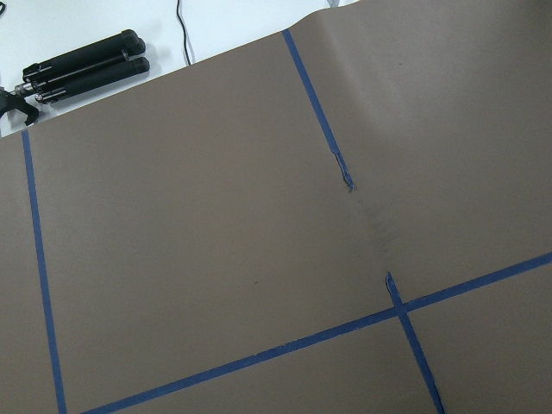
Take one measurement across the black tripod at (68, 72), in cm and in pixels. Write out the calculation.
Real size ~ 6.7 cm
Edge pixels: (61, 55), (78, 93)
Size in the image = sqrt((78 - 61)**2 + (93 - 55)**2) = 42 px
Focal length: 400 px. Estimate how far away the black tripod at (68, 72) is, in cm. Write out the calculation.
Distance = focal length * real size / size in the image = 400 * 6.7 / 42 = 63.8 cm
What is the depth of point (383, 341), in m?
0.434
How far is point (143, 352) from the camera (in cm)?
47.0
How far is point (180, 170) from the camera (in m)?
0.527
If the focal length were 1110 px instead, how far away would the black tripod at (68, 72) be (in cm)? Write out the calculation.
Distance = focal length * real size / size in the image = 1110 * 6.7 / 42 = 177.1 cm
